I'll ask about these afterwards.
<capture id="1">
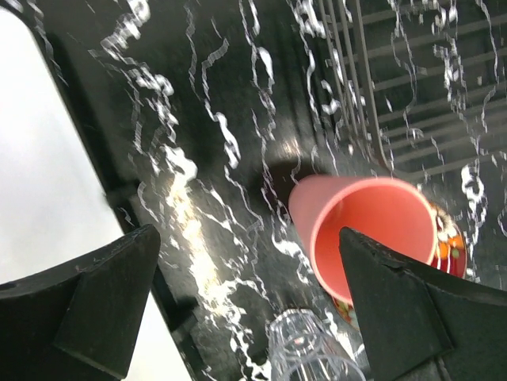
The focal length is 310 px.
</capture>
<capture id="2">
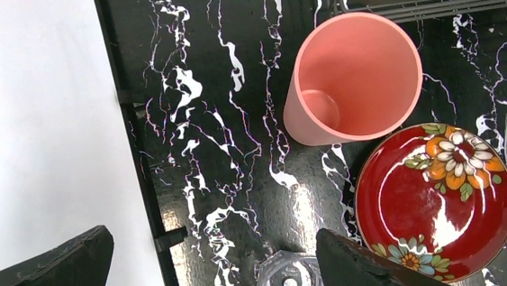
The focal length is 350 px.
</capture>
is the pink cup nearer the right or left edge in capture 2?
right
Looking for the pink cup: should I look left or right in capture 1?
right
